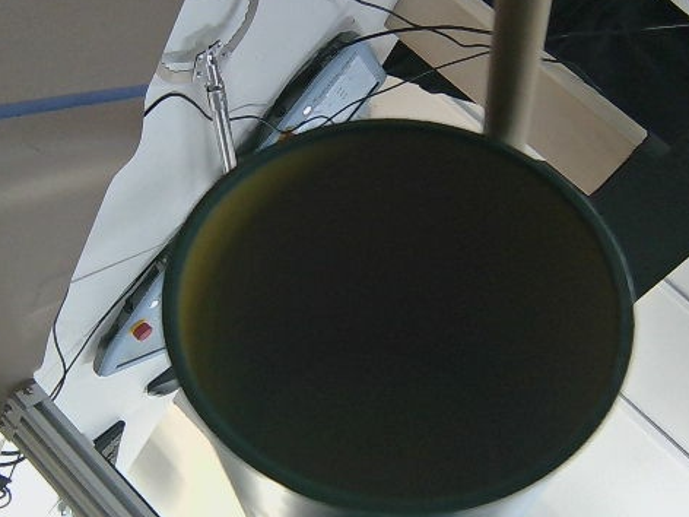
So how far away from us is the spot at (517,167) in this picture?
0.122 m

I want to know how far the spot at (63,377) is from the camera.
1.009 m

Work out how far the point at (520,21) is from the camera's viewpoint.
0.118 m

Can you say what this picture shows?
A big dark round object fills the middle of the view, with a white surface, black cables, pale blue-grey equipment and a metal profile around it.

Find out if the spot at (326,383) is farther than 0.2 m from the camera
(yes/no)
no

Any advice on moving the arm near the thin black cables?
Keep the gripper clear of the loose cables so it doesn't snag or pull them.

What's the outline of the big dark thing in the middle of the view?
Round, slightly oval

